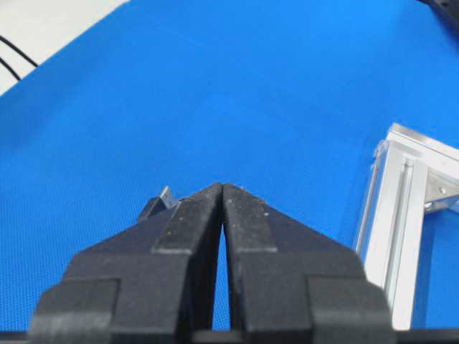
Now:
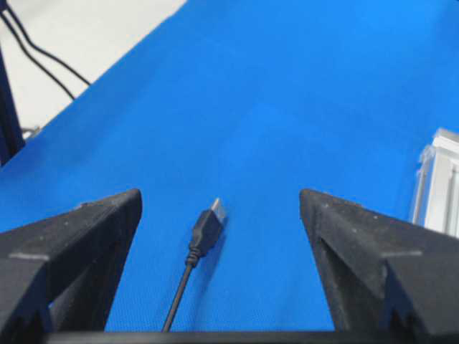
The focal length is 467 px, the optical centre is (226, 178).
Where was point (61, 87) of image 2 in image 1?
[7, 69]
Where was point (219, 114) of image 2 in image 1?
[173, 102]
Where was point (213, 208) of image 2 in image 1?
[161, 196]
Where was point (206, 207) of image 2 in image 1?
[155, 195]
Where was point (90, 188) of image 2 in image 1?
[30, 172]
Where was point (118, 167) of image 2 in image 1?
[62, 152]
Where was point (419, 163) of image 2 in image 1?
[374, 158]
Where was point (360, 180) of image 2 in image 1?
[314, 173]
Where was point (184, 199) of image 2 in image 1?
[131, 187]
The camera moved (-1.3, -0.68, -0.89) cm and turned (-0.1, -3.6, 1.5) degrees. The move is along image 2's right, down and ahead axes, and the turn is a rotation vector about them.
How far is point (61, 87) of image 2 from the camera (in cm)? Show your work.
Same point in image 1: (7, 69)
Lens distortion: small
Corrected for the turn = (7, 69) rotated by (0.1, 3.6, -1.5) degrees = (39, 76)
Shift in x = 39 - 61 = -22 px
Pixels from centre = 39 - 226 = -187 px
Depth = (focal length × move right - pixels from centre × move ahead) / shift = (467 × (-1.3) - (-187) × (-0.89)) / (-22) = (-607.1 - 166.43) / (-22) = -773.53 / (-22) = 35.2 cm
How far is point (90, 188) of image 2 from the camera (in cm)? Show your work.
Same point in image 1: (30, 172)
Lens distortion: small
Corrected for the turn = (30, 172) rotated by (0.1, 3.6, -1.5) degrees = (64, 176)
Shift in x = 64 - 90 = -26 px
Pixels from centre = 64 - 226 = -162 px
Depth = (focal length × move right - pixels from centre × move ahead) / shift = (467 × (-1.3) - (-162) × (-0.89)) / (-26) = (-607.1 - 144.18) / (-26) = -751.28 / (-26) = 28.9 cm
